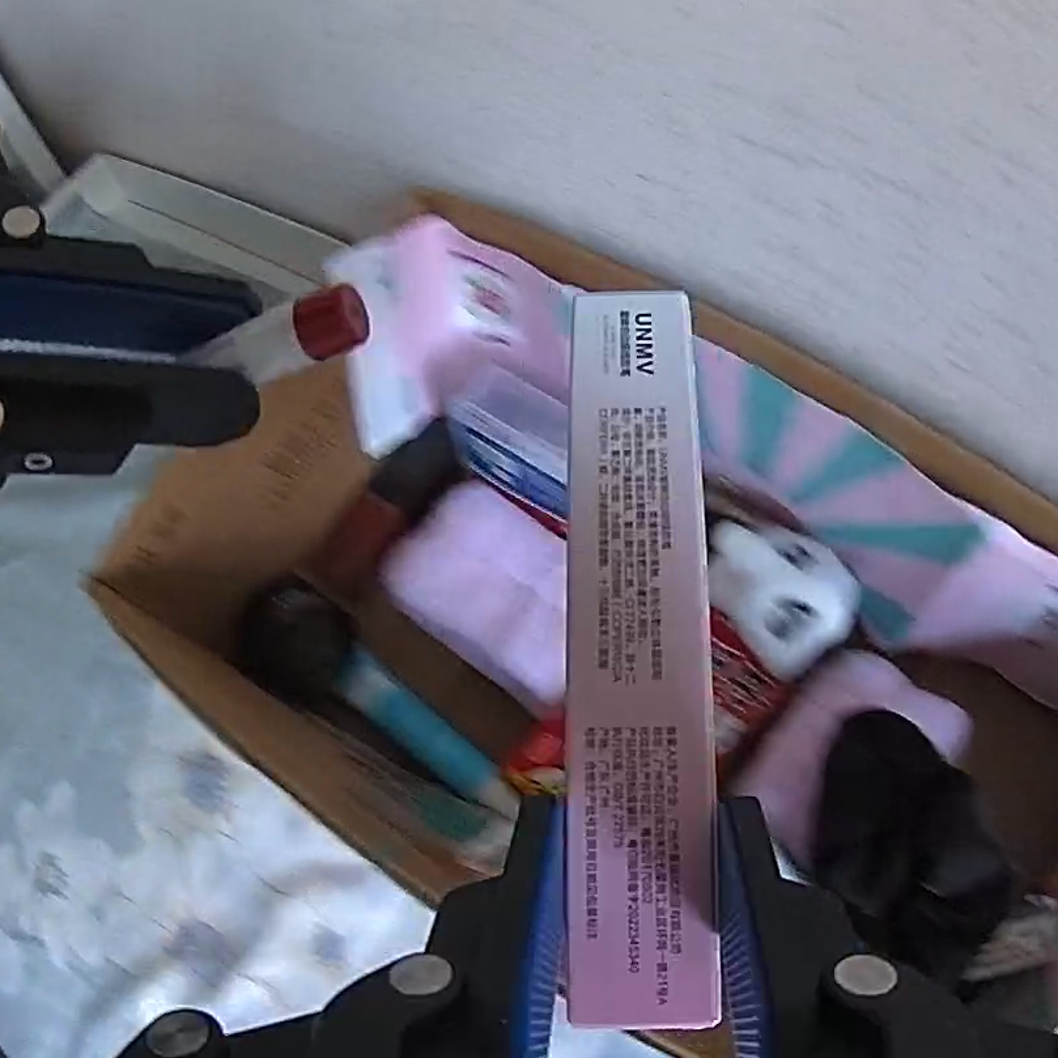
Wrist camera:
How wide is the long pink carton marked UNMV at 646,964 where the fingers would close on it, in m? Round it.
0.02 m

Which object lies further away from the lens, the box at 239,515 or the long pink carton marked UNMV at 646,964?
The box

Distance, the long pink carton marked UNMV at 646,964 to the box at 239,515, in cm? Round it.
22 cm

